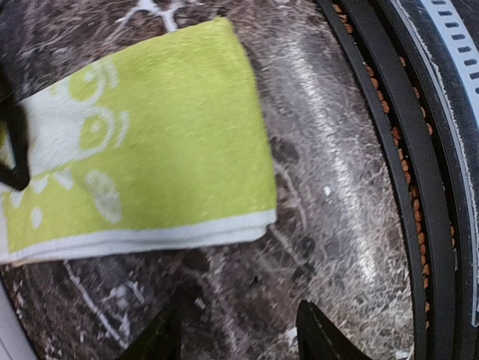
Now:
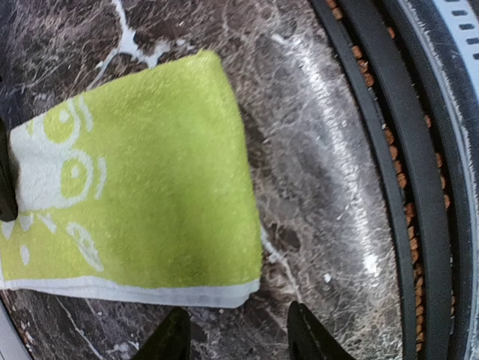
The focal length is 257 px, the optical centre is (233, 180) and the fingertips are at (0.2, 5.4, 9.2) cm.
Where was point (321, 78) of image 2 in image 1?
[308, 23]
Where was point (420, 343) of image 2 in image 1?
[427, 278]
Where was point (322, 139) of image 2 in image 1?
[311, 67]
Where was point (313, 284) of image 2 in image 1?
[314, 197]
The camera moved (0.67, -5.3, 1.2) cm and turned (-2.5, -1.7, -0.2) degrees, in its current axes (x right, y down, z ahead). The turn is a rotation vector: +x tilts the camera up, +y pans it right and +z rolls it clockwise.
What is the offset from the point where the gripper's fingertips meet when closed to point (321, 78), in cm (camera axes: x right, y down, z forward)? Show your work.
In image 1: (308, 23)
Lens distortion: too large to triangulate
Estimated depth: about 12.3 cm
Right of the camera: about 4.7 cm
Down from the camera: about -5.4 cm
From the fingertips = (right, down, depth) - fingertips = (4.7, -5.4, 12.3) - (0.2, 5.4, 9.2) = (4.5, -10.8, 3.1) cm
Would closing now pinch that exact spot? no
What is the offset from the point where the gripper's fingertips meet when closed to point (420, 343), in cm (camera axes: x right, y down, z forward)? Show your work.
In image 1: (427, 278)
Lens distortion: too large to triangulate
Estimated depth: about 12.0 cm
Right of the camera: about 13.1 cm
Down from the camera: about 11.3 cm
From the fingertips = (right, down, depth) - fingertips = (13.1, 11.3, 12.0) - (0.2, 5.4, 9.2) = (12.9, 5.9, 2.8) cm
Would closing now pinch that exact spot? no
